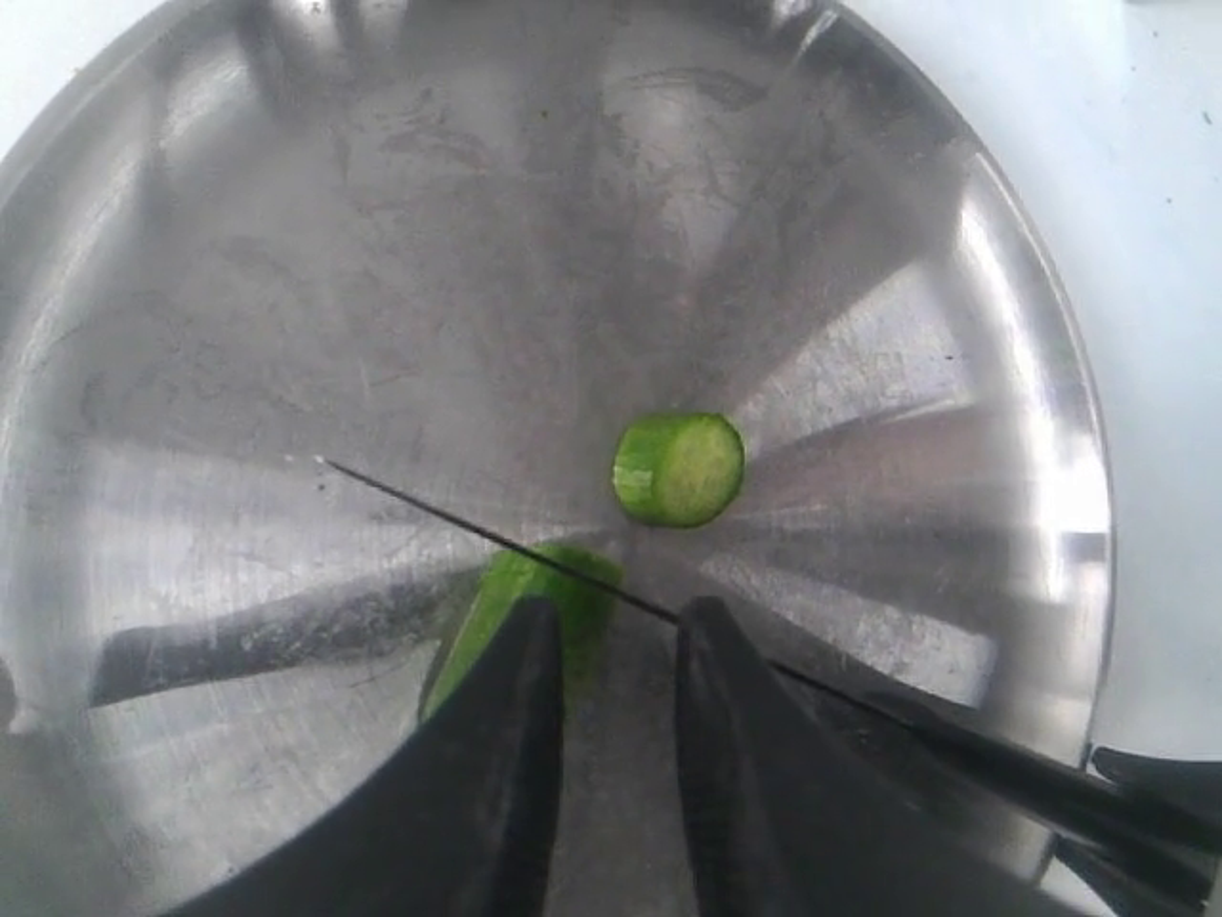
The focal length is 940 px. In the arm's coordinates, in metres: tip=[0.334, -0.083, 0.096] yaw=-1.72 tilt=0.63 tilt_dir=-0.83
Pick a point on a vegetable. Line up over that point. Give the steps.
Vegetable: pixel (678, 469)
Going straight down, the gripper lands at: (489, 624)
Error right in the image ≈ 0.033 m
Error up in the image ≈ 0.028 m
Image right, in the arm's axes = (cos(yaw), sin(yaw)) = (cos(-1.72), sin(-1.72)) = (-0.149, -0.989)
Image up, in the arm's axes = (-sin(yaw), cos(yaw)) = (0.989, -0.149)
Move = error right · image right + error up · image up = 0.033 · (-0.149, -0.989) + 0.028 · (0.989, -0.149) = (0.023, -0.037) m
New position = tip + move = (0.334, -0.083) + (0.023, -0.037) = (0.357, -0.120) m
Distance to move = √(0.023² + (-0.037)²) = 0.044 m
Already lined up (within 0.02 m)? 0.044 ≥ 0.02, so no
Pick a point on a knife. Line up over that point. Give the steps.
Knife: pixel (480, 530)
Going straight down, the gripper lands at: (489, 624)
Error right in the image ≈ -0.002 m
Error up in the image ≈ 0.017 m
Image right, in the arm's axes = (cos(yaw), sin(yaw)) = (cos(-1.72), sin(-1.72)) = (-0.149, -0.989)
Image up, in the arm's axes = (-sin(yaw), cos(yaw)) = (0.989, -0.149)
Move = error right · image right + error up · image up = -0.002 · (-0.149, -0.989) + 0.017 · (0.989, -0.149) = (0.017, -0.001) m
New position = tip + move = (0.334, -0.083) + (0.017, -0.001) = (0.351, -0.084) m
Distance to move = √(0.017² + (-0.001)²) = 0.017 m
Already lined up (within 0.02 m)? 0.017 < 0.02, so yes
